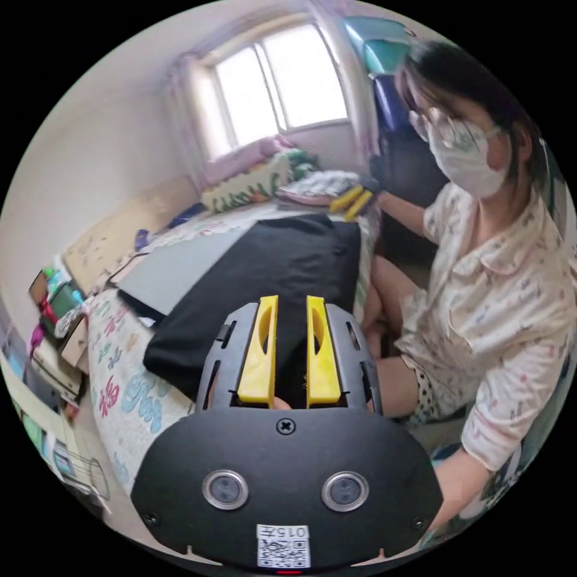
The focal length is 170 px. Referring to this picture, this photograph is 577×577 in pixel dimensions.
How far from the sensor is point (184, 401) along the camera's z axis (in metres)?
0.235

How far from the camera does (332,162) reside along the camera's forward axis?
1.407 meters

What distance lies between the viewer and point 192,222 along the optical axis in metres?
1.511

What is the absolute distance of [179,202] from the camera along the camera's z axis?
6.987ft

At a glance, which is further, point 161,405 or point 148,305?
point 148,305

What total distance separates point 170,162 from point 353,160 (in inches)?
108.36

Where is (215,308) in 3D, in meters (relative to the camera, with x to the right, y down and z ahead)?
(-0.183, 0.033, 0.374)

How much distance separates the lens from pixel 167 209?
78.20 inches

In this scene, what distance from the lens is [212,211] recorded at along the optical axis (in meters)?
1.604

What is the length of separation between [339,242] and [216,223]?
0.979 meters

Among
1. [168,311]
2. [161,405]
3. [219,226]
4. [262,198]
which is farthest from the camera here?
[262,198]

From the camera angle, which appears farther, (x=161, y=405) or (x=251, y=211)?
(x=251, y=211)

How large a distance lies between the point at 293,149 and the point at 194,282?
1.284 meters

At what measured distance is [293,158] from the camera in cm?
104.6

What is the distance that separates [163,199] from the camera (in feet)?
6.208

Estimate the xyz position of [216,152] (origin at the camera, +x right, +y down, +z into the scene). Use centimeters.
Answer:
(-100.5, -184.9, 161.3)

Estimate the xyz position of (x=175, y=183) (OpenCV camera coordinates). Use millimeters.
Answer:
(-1896, -1800, 1987)

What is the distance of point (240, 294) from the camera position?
0.391 metres

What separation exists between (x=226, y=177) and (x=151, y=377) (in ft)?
6.067

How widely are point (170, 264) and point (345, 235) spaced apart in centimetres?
77.6

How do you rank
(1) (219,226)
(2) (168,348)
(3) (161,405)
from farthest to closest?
(1) (219,226) > (2) (168,348) > (3) (161,405)

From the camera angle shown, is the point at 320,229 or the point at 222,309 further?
the point at 320,229

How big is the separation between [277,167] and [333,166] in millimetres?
748
